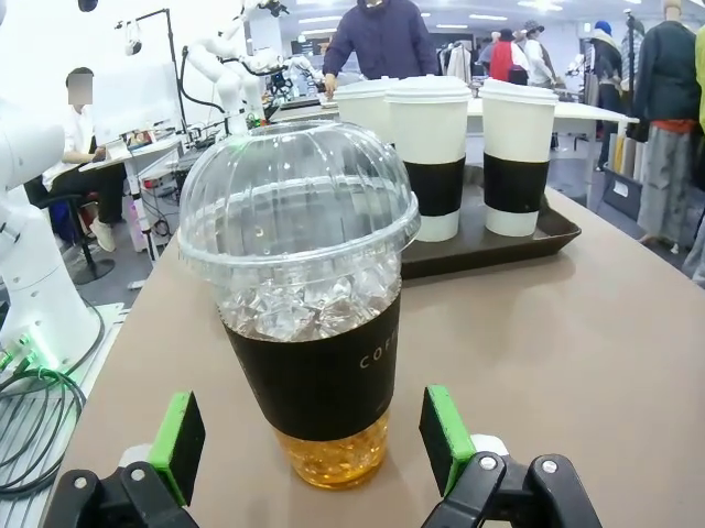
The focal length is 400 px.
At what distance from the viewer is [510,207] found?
410mm

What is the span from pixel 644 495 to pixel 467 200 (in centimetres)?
46.4

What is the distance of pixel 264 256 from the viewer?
114 millimetres

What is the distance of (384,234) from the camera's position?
123 mm

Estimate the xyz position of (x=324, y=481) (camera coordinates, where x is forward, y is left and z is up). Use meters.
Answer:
(0.191, 0.015, -0.109)

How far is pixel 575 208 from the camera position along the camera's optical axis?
0.51m

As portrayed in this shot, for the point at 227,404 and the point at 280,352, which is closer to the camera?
the point at 280,352

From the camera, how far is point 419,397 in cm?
25.1

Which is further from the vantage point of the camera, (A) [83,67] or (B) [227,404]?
(A) [83,67]

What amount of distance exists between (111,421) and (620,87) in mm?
4459

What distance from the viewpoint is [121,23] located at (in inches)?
69.72

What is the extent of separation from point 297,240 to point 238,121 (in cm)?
221.6

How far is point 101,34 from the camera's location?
181.1 cm

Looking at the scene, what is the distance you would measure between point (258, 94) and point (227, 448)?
2.55 meters

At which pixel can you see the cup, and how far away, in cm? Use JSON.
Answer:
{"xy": [303, 319], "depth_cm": 13.0}

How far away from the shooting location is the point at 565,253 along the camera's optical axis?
39.8cm

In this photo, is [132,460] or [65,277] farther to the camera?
[65,277]

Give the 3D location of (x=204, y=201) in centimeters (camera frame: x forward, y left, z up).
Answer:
(12.4, 4.9, 2.4)
